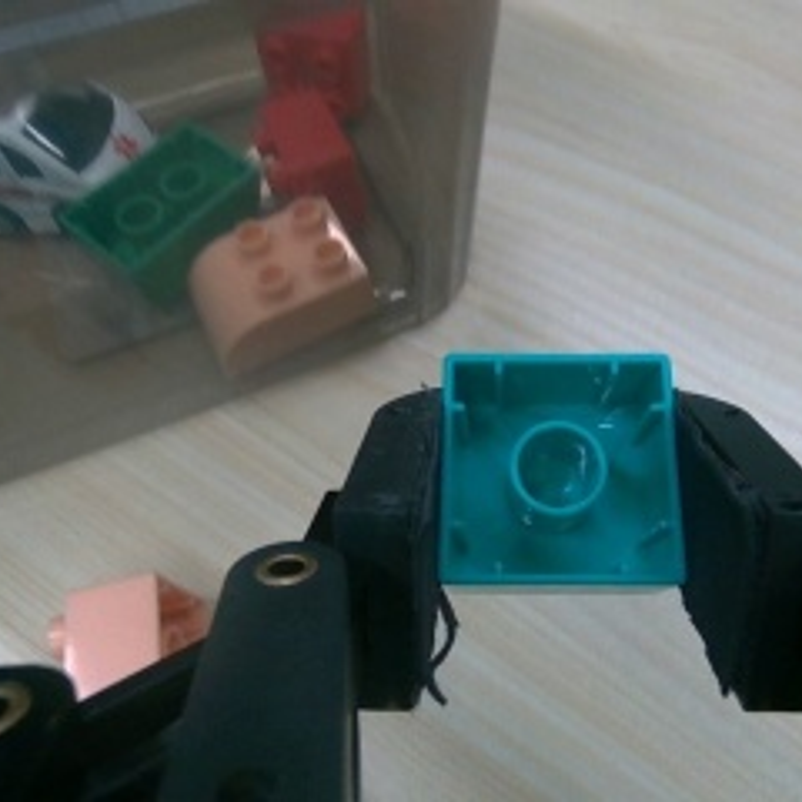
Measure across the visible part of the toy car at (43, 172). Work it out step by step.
True span ≈ 3.7 cm
Edge pixels: (23, 100), (59, 229)
Span in pixels = √((59 − 23)² + (229 − 100)²) = 134 px
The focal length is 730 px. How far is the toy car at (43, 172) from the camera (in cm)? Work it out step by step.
Distance from the camera = focal length × true span / span in pixels = 730 × 3.7 / 134 = 20.2 cm
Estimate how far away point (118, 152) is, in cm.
21.8
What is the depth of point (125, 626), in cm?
15.1
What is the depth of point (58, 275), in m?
0.225
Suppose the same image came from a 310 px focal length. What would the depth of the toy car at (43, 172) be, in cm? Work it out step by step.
Distance from the camera = focal length × true span / span in pixels = 310 × 3.7 / 134 = 8.6 cm
